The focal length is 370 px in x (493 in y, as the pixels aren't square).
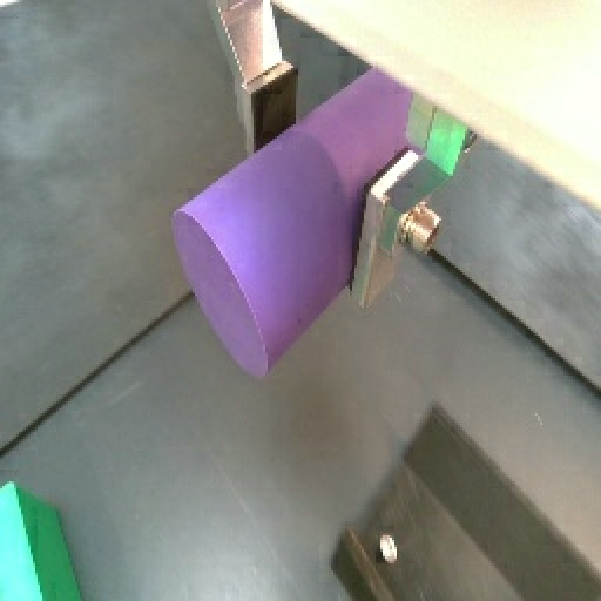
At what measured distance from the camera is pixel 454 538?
0.245 metres

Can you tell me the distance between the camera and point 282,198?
0.126m

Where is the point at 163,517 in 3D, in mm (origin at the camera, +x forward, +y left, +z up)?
(259, 92, -114)

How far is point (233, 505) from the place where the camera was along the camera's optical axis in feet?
0.861

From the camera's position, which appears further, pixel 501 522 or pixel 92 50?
pixel 92 50

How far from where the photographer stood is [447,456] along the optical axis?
0.824ft

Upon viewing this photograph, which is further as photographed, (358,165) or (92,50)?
(92,50)

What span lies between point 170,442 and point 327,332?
0.482ft

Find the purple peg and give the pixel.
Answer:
[278,245]

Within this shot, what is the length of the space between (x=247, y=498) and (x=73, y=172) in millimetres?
233

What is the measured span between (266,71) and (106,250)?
8.42 inches

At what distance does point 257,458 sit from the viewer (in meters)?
0.278

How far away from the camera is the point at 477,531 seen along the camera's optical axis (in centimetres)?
24.2

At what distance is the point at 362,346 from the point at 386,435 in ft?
0.203

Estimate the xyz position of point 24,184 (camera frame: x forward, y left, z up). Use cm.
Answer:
(27.4, 20.2, 6.7)

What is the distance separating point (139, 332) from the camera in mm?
320

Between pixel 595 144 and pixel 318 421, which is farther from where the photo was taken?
pixel 318 421

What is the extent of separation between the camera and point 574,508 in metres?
0.259
